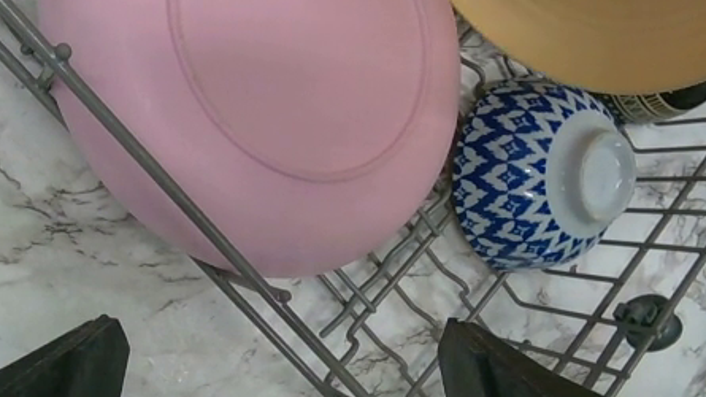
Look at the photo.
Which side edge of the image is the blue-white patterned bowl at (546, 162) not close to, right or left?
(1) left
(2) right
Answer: (1)
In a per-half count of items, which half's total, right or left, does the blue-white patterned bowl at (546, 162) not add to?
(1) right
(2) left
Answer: (2)
